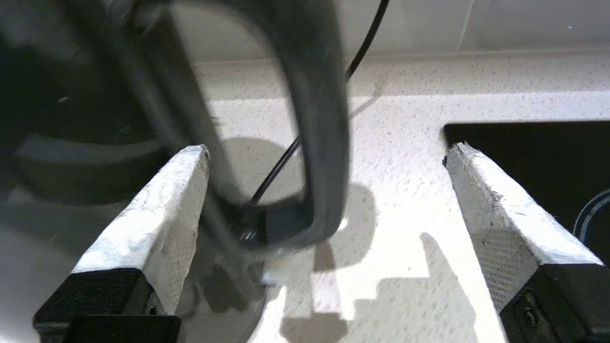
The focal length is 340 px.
Q1. Find the distance between the point at (x=257, y=339) and the camera.
A1. 22.7 cm

Q2. Quick one: depth of the point at (x=559, y=247)?
A2. 7.8 cm

Q3. Depth reading at the point at (x=329, y=101)?
A3. 11.0 cm

Q4. Tell me by how much the point at (x=521, y=165) is farther from the camera than the point at (x=468, y=314).
A4. 7.8 cm

Q5. what is distance of the point at (x=435, y=14) to the camera
A5. 33.3 cm

Q6. Quick one: depth of the point at (x=423, y=18)?
A6. 33.6 cm

Q7. how far between the point at (x=435, y=14) and the point at (x=559, y=247)
A7. 31.5 cm

